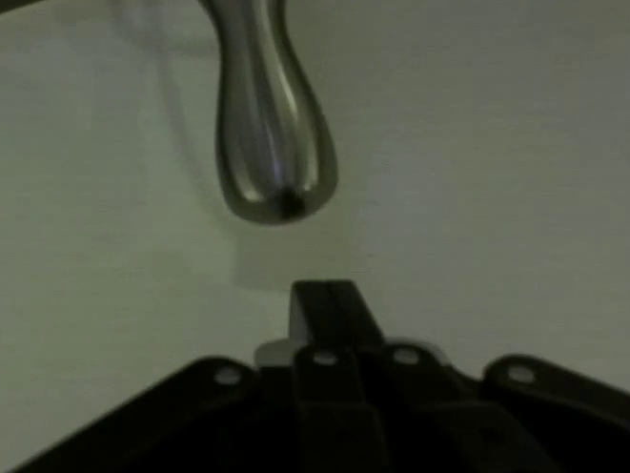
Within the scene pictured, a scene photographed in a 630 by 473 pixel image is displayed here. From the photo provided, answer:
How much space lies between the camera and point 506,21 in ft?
0.981

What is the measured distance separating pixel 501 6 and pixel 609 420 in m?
0.222

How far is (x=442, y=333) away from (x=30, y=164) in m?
0.200

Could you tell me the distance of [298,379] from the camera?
0.121m

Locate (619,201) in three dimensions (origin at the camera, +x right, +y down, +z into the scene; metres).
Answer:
(0.118, -0.013, 0.301)

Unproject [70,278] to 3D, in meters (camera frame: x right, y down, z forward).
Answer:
(-0.114, 0.020, 0.314)

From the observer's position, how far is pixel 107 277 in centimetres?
31.3

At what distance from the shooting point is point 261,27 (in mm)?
173

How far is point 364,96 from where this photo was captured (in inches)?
11.89

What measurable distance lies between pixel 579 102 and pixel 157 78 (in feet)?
0.568

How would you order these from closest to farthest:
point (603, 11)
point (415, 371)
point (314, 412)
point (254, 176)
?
point (314, 412)
point (415, 371)
point (254, 176)
point (603, 11)

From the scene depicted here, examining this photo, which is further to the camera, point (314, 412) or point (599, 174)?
point (599, 174)

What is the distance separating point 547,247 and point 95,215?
0.194 meters

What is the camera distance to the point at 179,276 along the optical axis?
311 millimetres

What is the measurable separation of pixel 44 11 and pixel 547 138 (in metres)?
0.223

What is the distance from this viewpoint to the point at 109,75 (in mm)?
308

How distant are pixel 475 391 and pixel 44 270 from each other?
243 mm

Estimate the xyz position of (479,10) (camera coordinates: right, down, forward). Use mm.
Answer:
(64, -90, 299)

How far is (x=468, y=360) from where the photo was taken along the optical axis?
12.03 inches

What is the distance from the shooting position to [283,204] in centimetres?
15.7

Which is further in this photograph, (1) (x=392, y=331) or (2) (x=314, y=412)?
(1) (x=392, y=331)

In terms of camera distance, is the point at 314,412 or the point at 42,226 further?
the point at 42,226

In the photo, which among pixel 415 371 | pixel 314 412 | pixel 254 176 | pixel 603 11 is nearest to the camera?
pixel 314 412
